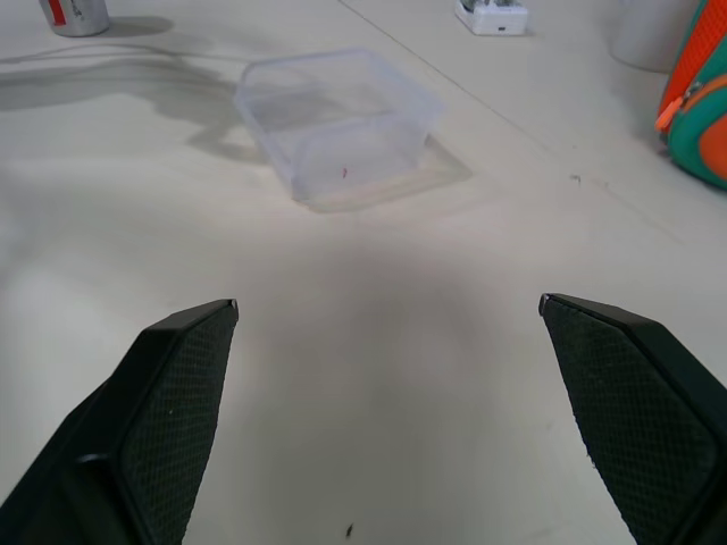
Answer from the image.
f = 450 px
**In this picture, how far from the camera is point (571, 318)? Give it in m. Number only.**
0.090

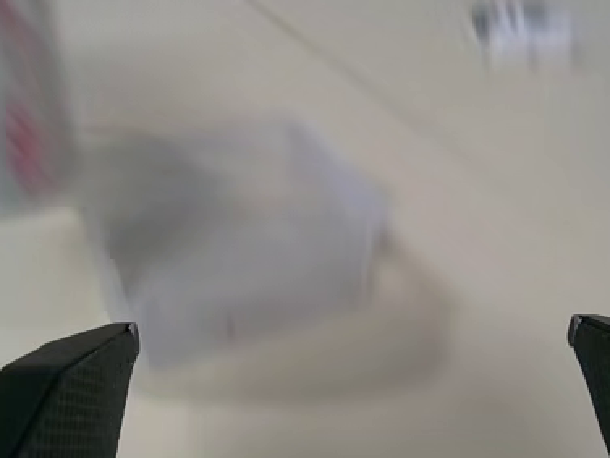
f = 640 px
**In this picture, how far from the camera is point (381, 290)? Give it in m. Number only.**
0.290

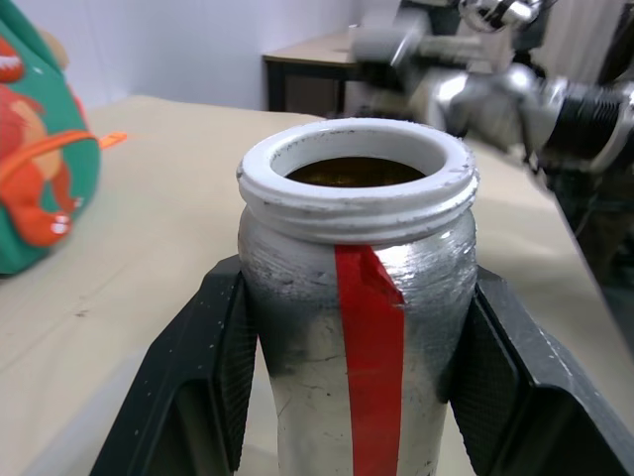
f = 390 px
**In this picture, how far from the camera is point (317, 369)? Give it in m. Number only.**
0.070

